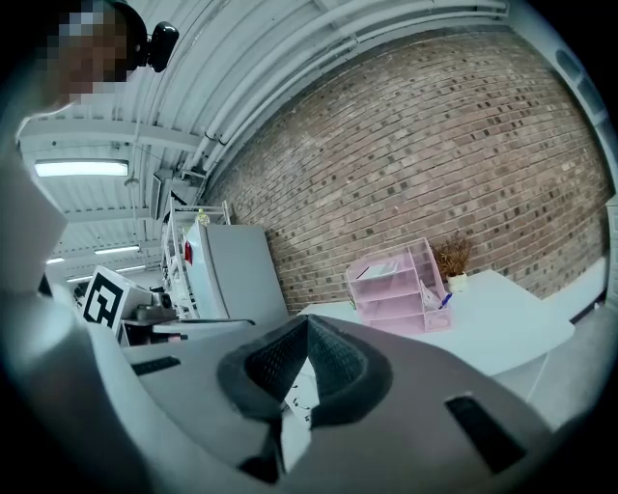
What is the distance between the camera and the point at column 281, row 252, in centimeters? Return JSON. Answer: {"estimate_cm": 118.6}
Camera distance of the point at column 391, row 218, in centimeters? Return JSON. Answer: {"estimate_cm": 73.2}
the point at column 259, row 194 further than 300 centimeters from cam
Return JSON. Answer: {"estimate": false}
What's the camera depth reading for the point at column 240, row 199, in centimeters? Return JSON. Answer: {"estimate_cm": 142.2}
